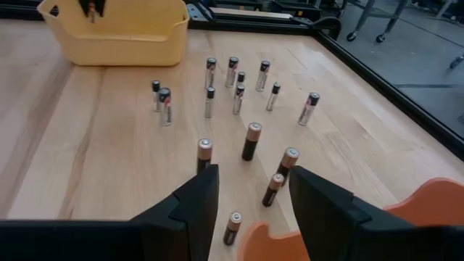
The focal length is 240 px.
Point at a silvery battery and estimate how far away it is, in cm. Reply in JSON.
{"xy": [264, 64], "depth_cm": 34.2}
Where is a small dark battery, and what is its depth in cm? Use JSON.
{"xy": [278, 178], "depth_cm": 20.1}
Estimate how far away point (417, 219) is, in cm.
18.8
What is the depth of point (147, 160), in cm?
24.2
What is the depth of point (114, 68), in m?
0.360
